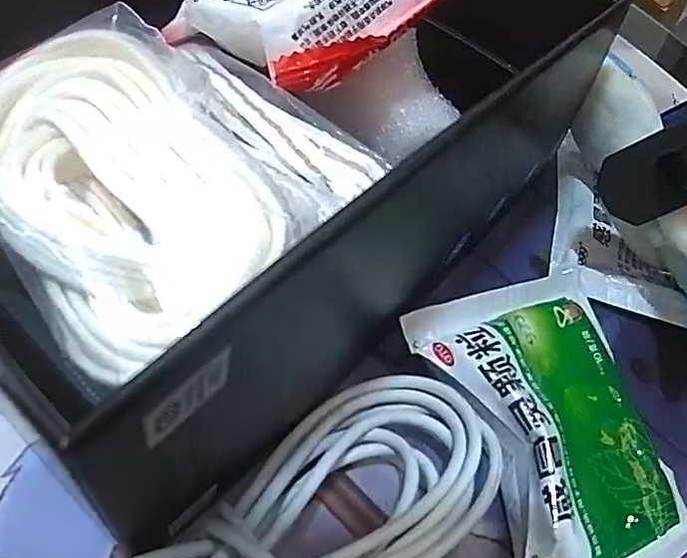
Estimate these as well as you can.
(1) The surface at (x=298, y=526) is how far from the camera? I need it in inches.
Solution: ~4.7 inches
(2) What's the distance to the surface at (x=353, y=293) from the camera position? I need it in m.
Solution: ~0.092 metres
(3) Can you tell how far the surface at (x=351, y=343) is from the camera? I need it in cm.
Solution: ~11.4 centimetres
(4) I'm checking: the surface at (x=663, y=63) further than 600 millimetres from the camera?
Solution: no
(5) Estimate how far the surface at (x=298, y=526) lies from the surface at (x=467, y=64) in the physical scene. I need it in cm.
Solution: ~14.8 centimetres
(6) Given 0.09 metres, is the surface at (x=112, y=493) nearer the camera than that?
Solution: yes
